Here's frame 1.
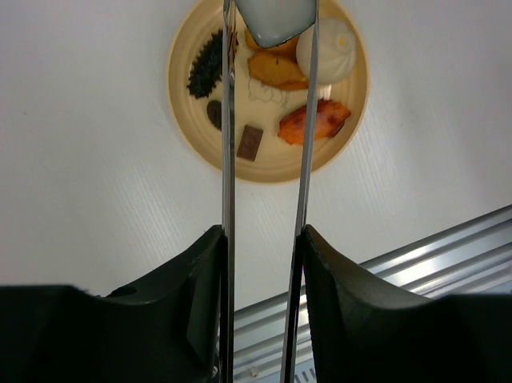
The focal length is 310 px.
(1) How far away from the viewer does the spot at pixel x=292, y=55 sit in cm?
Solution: 30.7 cm
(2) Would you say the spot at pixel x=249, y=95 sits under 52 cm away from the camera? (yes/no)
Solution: yes
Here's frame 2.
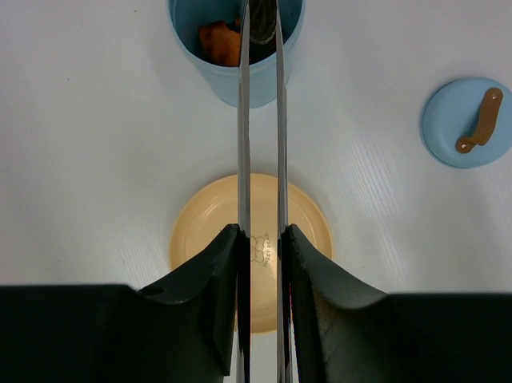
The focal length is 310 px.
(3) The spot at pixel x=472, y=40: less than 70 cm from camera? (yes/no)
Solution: yes
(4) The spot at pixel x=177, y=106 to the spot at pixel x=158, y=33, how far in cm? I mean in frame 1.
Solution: 7.7 cm
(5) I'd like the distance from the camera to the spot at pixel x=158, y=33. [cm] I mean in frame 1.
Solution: 31.5 cm
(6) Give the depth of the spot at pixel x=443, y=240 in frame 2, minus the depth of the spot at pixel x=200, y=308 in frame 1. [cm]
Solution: 30.8 cm
